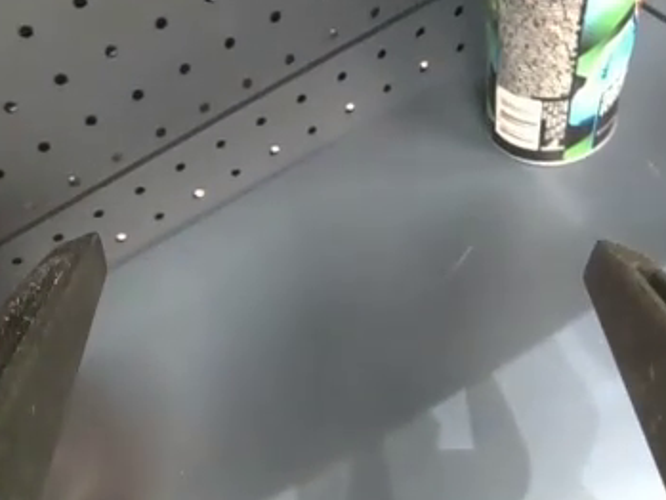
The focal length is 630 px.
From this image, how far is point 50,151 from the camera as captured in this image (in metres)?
0.258

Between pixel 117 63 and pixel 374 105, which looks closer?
pixel 117 63

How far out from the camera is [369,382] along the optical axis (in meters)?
0.271

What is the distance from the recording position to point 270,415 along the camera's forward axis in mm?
271

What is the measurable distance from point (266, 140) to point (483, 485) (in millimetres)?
191

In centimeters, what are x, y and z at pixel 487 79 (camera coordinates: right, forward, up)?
(7.8, 33.5, 8.7)

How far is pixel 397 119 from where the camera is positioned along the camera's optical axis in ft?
1.164

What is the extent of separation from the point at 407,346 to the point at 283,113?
0.128 metres

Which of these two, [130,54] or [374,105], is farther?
[374,105]

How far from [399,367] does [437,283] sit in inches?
1.83

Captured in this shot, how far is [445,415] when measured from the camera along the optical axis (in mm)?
257

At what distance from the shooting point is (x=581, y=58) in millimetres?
290

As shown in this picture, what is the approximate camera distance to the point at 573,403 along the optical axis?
0.831 ft

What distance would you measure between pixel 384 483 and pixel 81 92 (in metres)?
0.196

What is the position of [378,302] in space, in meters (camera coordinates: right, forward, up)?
(0.020, 0.295, -0.025)

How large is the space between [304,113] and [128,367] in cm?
15.4

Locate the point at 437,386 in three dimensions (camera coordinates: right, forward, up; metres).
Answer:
(0.044, 0.265, -0.058)

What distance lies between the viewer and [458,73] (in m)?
0.364

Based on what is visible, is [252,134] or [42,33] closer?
[42,33]

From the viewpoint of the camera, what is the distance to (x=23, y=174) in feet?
0.849

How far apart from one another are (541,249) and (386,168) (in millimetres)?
90
